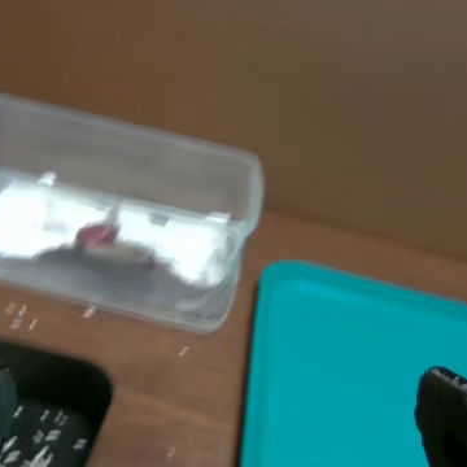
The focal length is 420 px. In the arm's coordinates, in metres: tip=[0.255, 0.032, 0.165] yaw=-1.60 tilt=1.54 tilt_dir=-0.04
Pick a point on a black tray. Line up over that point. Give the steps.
Black tray: pixel (59, 382)
Going straight down, the gripper lands: below the image
Gap right in the image ≈ -0.067 m
Gap up in the image ≈ 0.120 m
Image right, in the arm's axes = (cos(yaw), sin(yaw)) = (cos(-1.60), sin(-1.60)) = (-0.029, -1.000)
Image up, in the arm's axes = (-sin(yaw), cos(yaw)) = (1.000, -0.029)
Move = gap right × image right + gap up × image up = -0.067 × (-0.029, -1.000) + 0.120 × (1.000, -0.029) = (0.122, 0.064) m
New position = tip + move = (0.255, 0.032) + (0.122, 0.064) = (0.377, 0.096) m
Distance to move = √(0.122² + 0.064²) = 0.138 m
Lined up to begin with (within 0.02 m)? 0.138 ≥ 0.02, so no
